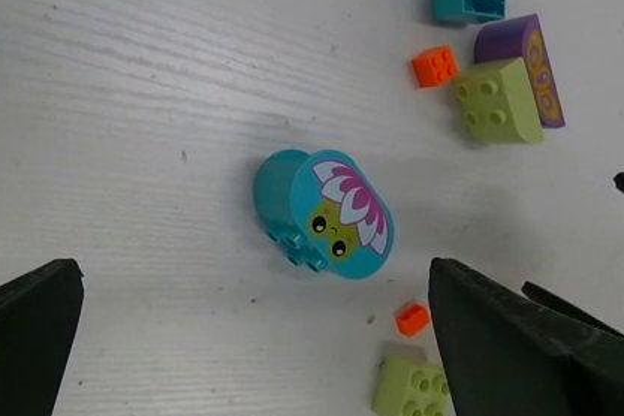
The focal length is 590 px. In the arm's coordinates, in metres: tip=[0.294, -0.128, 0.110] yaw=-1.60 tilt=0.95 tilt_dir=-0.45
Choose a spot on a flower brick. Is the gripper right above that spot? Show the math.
Flower brick: at (326, 213)
Spot straight below the gripper: (136, 236)
Gap right in the picture ≈ 0.072 m
Gap up in the picture ≈ 0.008 m
Picture right, in the arm's axes = (cos(yaw), sin(yaw)) = (cos(-1.60), sin(-1.60)) = (-0.029, -1.000)
Picture up, in the arm's axes = (-sin(yaw), cos(yaw)) = (1.000, -0.029)
Move = gap right × picture right + gap up × picture up = 0.072 × (-0.029, -1.000) + 0.008 × (1.000, -0.029) = (0.006, -0.072) m
Goal = tip + move = (0.294, -0.128) + (0.006, -0.072) = (0.300, -0.200) m
Distance to move = √(0.006² + (-0.072)²) = 0.072 m
Lined up (within 0.02 m)? 0.072 ≥ 0.02, so no
